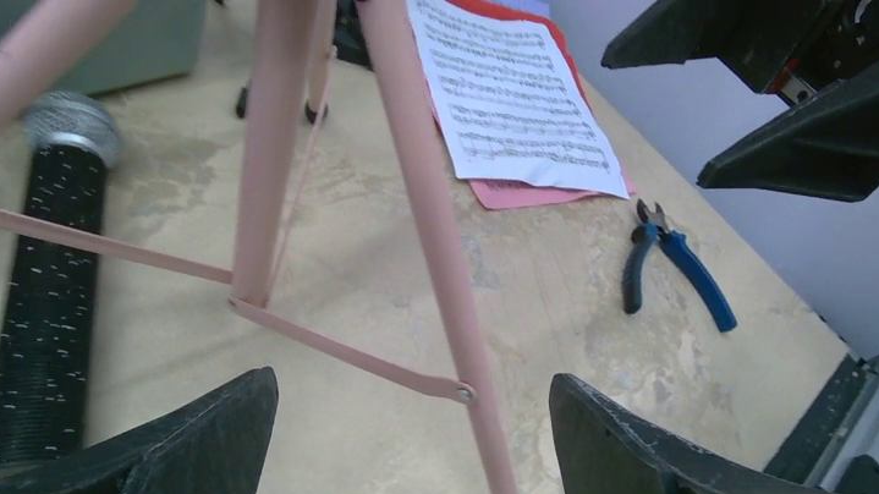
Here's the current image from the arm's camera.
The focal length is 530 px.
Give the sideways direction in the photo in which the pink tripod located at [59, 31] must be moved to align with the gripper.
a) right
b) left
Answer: a)
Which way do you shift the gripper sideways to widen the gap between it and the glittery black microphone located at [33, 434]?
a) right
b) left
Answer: a)
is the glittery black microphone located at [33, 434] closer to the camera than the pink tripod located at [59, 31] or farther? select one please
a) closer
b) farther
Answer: b)
